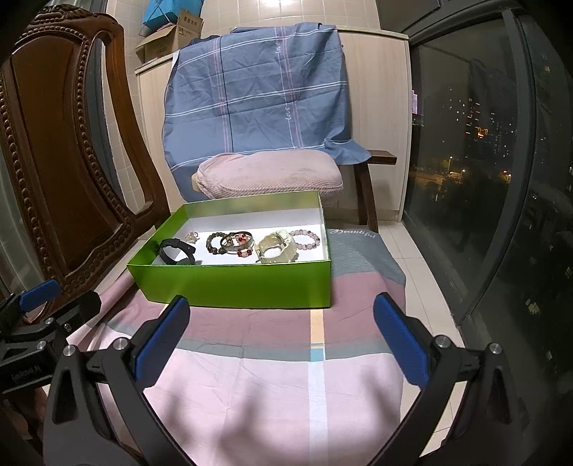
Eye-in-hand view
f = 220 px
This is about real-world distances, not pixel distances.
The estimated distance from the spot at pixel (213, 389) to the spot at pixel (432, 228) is 110 cm.
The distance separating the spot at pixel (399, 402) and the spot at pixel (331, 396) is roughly 7 cm.
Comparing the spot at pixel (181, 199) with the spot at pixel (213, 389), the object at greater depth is the spot at pixel (181, 199).
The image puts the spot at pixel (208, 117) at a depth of 95 cm.
